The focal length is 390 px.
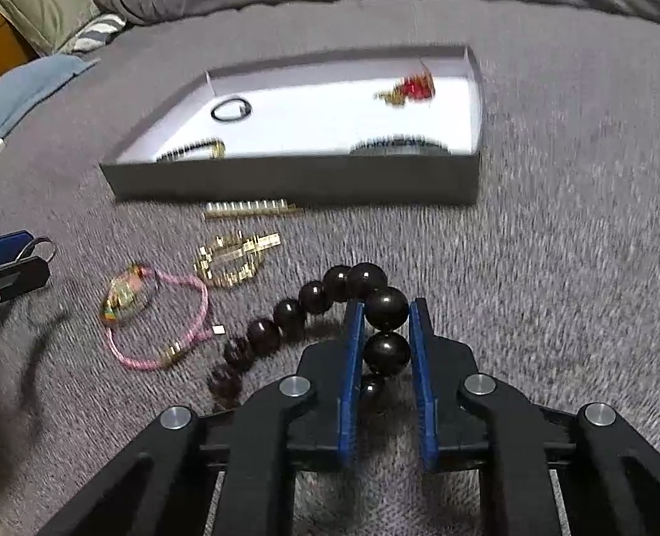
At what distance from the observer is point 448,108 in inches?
11.28

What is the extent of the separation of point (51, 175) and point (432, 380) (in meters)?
0.48

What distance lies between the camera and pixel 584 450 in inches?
2.15

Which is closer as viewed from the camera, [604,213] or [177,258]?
[604,213]

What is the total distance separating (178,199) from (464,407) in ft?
0.84

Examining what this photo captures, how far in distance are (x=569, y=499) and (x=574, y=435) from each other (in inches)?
0.55

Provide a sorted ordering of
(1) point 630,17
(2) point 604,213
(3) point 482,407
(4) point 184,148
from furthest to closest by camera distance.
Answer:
(1) point 630,17, (4) point 184,148, (2) point 604,213, (3) point 482,407

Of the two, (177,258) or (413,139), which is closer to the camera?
(177,258)

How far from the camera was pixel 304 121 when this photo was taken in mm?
317

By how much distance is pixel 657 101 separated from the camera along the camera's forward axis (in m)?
0.25

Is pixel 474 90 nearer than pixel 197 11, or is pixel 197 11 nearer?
pixel 474 90

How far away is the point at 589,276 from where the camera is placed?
6.23 inches

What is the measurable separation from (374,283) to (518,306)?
0.07 metres

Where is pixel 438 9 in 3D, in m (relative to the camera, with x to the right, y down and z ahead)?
(0.169, -0.427, 0.519)

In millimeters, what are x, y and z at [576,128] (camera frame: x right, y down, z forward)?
(190, -105, 242)

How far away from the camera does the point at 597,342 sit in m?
0.14

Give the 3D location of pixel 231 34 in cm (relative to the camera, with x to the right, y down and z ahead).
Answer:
(-19.6, -41.6, 60.0)

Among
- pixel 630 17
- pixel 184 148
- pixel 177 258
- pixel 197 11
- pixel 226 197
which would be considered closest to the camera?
pixel 177 258

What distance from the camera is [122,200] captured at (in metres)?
0.29

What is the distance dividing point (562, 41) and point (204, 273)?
1.646 feet

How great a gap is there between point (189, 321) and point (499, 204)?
0.18 metres

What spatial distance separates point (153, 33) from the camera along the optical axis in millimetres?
786

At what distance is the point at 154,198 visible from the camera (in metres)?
0.28
